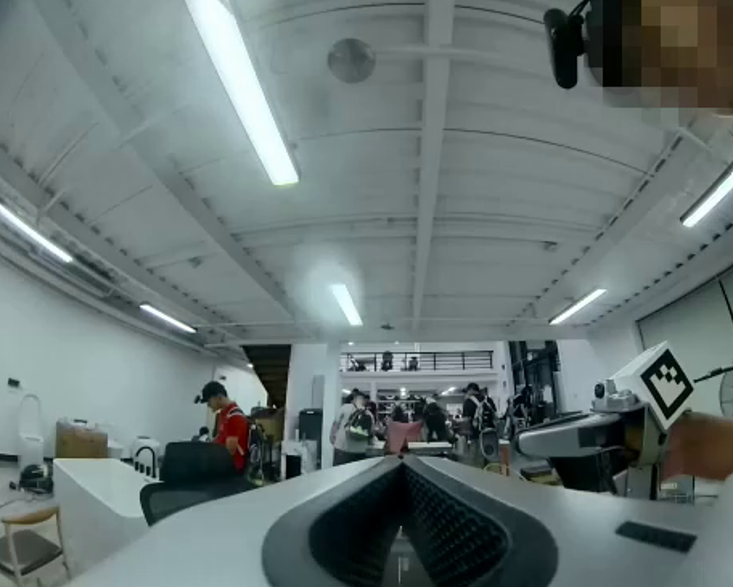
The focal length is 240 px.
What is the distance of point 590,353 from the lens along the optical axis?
3738 mm

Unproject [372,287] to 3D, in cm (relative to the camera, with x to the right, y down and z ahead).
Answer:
(7.4, -8.9, 331.1)

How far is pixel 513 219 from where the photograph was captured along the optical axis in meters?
2.004

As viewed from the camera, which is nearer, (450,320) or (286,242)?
(286,242)

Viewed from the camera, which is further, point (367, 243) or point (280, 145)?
point (367, 243)

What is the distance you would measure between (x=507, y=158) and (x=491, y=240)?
37.66 inches

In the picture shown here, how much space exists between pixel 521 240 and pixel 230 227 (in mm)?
2929

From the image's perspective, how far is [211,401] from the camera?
72.43 inches

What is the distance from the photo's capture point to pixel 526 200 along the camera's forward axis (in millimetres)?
1785

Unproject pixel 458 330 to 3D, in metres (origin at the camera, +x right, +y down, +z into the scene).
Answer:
(1.713, 0.663, 4.255)

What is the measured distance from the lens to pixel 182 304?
134.91 inches

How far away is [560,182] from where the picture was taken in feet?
5.087

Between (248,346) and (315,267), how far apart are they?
3192 millimetres

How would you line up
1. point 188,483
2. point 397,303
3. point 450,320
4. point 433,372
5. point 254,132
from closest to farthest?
1. point 188,483
2. point 254,132
3. point 397,303
4. point 450,320
5. point 433,372

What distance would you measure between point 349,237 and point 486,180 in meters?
1.338

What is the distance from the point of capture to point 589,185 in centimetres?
148.6

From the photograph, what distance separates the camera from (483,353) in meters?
5.117

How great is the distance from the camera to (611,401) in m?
0.158

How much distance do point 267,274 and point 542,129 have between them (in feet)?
10.195

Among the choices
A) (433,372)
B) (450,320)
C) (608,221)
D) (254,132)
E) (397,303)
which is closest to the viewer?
(254,132)

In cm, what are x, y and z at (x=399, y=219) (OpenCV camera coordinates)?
(28.7, -67.4, 217.9)

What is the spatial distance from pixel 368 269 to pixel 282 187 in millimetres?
1371

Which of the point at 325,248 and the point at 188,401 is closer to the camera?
the point at 325,248
